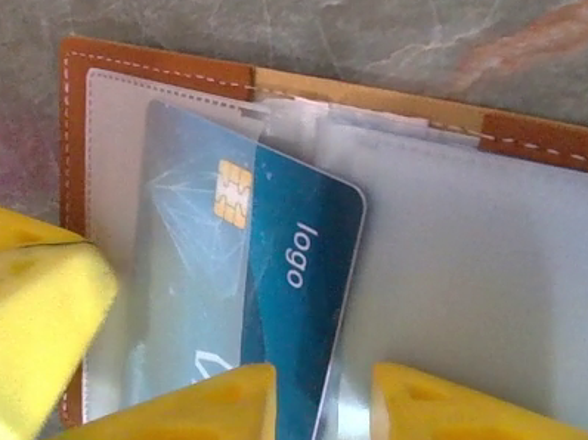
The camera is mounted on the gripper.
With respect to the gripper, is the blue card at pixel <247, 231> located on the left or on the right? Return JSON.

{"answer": "left"}

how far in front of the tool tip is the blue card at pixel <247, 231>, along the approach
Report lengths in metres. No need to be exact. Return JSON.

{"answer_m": 0.02}

